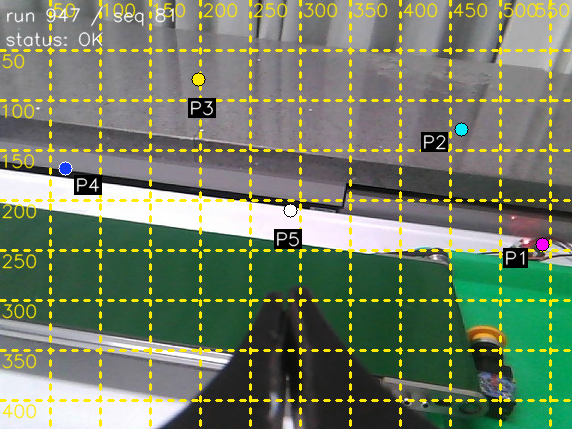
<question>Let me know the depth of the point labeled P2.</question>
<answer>Estimated at 0.716 meters.</answer>
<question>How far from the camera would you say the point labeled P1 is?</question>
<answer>I'd say 0.614 meters.</answer>
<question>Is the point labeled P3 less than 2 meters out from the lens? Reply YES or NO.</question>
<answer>YES</answer>
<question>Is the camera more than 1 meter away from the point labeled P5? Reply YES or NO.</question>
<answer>NO</answer>
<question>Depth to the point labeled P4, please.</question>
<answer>Looks like 0.685 meters.</answer>
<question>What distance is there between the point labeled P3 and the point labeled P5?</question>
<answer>Roughly 0.351 meters.</answer>
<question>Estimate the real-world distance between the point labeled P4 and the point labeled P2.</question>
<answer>Approximately 0.628 meters.</answer>
